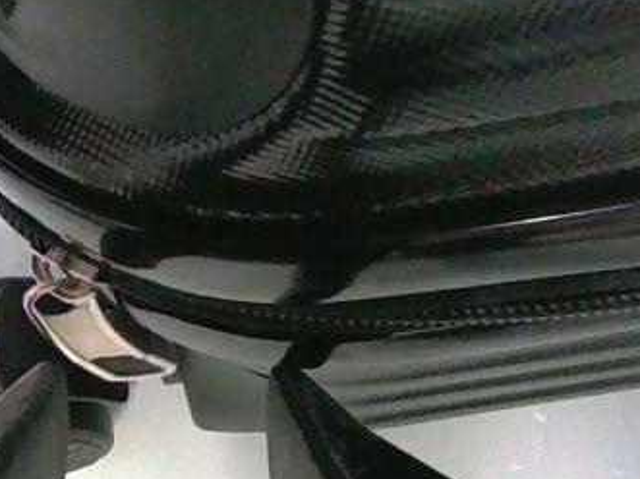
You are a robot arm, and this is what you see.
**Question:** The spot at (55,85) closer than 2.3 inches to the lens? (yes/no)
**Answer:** No.

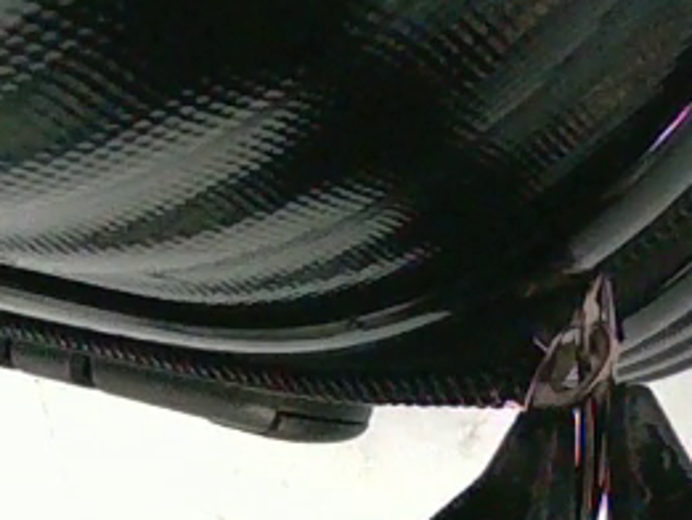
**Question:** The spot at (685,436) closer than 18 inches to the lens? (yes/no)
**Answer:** Yes.

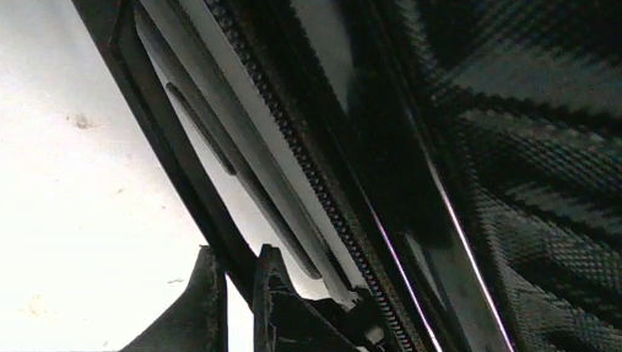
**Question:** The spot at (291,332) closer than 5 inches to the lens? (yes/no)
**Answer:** Yes.

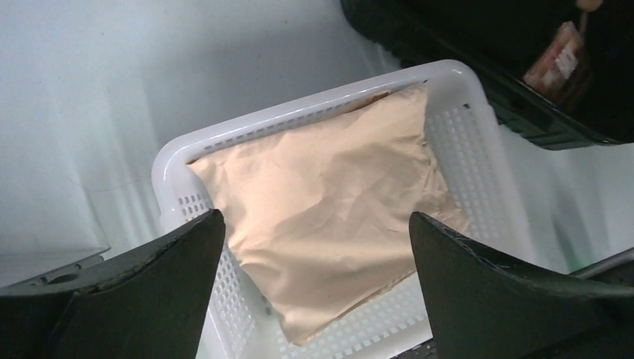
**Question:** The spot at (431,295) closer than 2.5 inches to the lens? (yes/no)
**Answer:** No.

